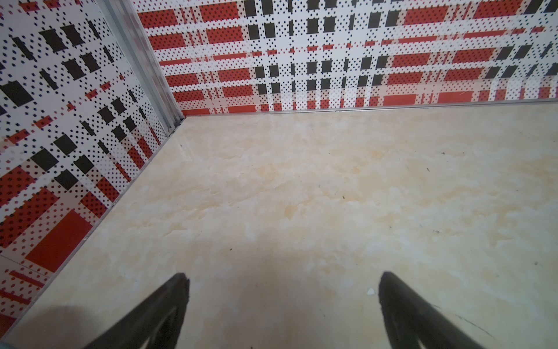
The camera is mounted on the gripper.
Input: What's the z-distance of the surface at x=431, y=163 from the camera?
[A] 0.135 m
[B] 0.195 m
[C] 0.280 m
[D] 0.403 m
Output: C
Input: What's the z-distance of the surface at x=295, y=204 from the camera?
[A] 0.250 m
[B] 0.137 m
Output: A
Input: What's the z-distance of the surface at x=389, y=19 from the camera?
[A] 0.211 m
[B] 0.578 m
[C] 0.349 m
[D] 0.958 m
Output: C
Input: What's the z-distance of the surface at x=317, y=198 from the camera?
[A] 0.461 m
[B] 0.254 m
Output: B
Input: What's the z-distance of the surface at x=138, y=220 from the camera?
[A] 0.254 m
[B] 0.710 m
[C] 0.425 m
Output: A
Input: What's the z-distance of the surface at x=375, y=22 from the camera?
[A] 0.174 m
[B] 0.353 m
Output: B
